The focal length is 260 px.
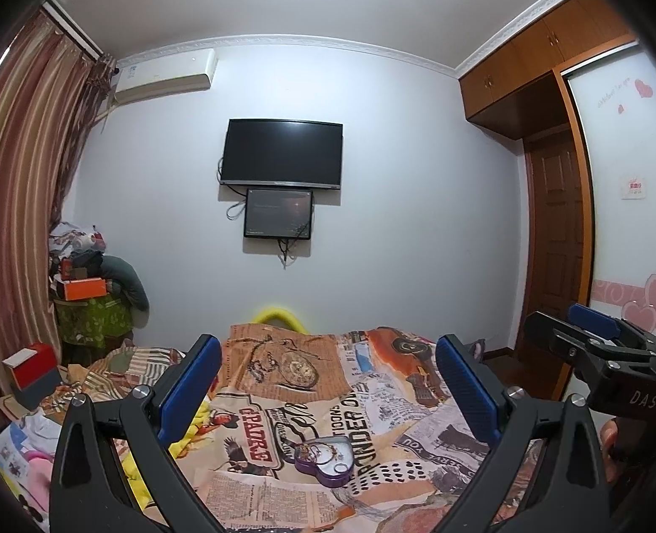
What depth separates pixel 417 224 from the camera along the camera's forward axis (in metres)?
1.69

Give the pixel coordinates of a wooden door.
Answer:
[555,245]

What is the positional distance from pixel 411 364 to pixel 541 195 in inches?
77.51

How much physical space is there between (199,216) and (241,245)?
334mm

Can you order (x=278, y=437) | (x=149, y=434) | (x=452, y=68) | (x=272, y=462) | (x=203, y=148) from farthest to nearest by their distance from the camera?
(x=452, y=68), (x=203, y=148), (x=278, y=437), (x=272, y=462), (x=149, y=434)

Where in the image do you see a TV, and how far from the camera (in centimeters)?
[281,154], 143.3 centimeters

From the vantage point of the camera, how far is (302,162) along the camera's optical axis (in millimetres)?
1456

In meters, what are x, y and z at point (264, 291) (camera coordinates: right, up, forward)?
(-0.390, -0.155, 1.570)

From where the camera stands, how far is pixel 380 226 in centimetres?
164.6

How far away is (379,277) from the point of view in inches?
65.96

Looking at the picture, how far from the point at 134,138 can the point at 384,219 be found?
191.2 cm

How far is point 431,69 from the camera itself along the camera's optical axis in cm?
159.7

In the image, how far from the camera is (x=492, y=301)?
73.35 inches

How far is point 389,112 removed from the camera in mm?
1586

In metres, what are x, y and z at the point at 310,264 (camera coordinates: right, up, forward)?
(-0.105, 0.012, 1.599)

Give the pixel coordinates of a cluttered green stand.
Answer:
(92, 316)

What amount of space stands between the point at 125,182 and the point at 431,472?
2.12 m

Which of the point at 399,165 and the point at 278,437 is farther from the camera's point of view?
the point at 399,165

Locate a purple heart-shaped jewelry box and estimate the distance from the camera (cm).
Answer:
(326, 461), 33.1 cm

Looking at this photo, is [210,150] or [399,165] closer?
[210,150]

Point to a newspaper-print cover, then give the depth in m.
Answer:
[286, 371], 0.704 m

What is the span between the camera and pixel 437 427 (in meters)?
0.41
